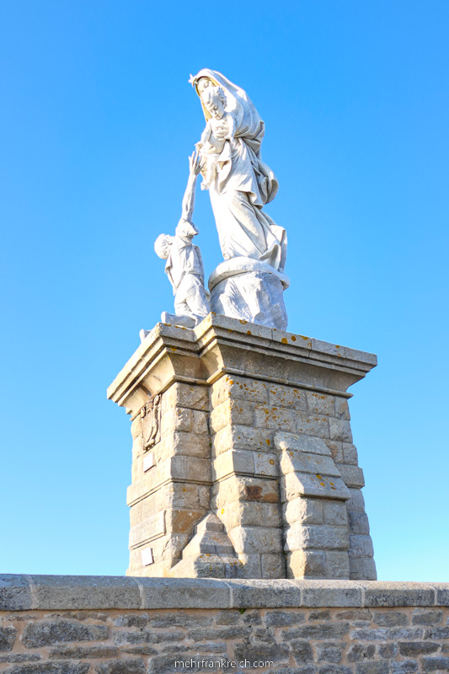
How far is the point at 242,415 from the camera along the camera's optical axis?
5.57m

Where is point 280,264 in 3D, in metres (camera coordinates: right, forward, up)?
(0.62, 7.07, 0.80)

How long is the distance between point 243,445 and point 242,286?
1.87 meters

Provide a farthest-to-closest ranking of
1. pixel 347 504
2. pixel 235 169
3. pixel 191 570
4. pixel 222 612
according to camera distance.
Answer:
pixel 235 169
pixel 347 504
pixel 191 570
pixel 222 612

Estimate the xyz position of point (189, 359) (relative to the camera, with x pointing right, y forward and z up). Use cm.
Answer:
(-32, 586, -21)

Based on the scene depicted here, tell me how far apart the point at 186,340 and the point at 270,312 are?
114cm

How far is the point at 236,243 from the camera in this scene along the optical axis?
23.3ft

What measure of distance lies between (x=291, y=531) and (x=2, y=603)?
2600 millimetres

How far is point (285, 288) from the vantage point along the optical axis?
706cm

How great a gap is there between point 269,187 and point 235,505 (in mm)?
4062

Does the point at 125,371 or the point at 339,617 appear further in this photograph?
the point at 125,371

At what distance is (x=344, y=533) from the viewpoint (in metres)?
5.38

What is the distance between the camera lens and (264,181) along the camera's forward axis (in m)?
7.66

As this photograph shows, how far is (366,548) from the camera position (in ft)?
18.7

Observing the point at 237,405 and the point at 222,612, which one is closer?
the point at 222,612

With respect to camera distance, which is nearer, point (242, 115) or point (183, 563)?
point (183, 563)

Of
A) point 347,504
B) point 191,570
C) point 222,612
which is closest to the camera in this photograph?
point 222,612

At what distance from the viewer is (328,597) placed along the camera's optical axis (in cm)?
425

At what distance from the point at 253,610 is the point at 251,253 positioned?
400cm

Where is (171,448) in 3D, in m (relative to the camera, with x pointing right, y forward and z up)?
(-0.47, 5.62, -0.98)

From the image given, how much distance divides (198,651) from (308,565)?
153 cm

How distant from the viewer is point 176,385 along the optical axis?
19.1 feet

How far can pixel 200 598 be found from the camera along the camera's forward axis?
12.5 feet
